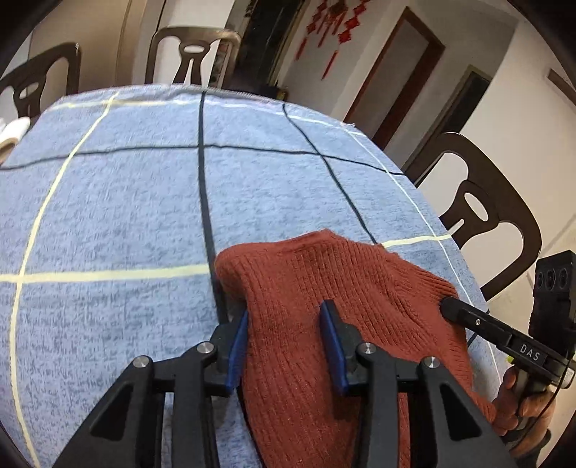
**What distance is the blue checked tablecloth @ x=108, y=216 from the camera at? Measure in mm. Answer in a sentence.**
Measured from the camera, the blue checked tablecloth @ x=108, y=216 is 133 millimetres away.

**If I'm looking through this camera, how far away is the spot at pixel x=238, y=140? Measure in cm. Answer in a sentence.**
Along the camera's viewing axis, the spot at pixel x=238, y=140 is 25.0 centimetres out.

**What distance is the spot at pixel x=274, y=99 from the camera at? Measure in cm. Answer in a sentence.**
The spot at pixel x=274, y=99 has a depth from the camera of 257.7 centimetres.

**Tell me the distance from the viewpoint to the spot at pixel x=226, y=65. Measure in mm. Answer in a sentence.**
The camera sees the spot at pixel x=226, y=65 at a depth of 2118 millimetres.

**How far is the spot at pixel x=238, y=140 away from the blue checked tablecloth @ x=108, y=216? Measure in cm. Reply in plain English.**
Straight-line distance, the spot at pixel x=238, y=140 to the blue checked tablecloth @ x=108, y=216: 17.9 centimetres.

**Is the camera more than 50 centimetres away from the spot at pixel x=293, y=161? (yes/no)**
no

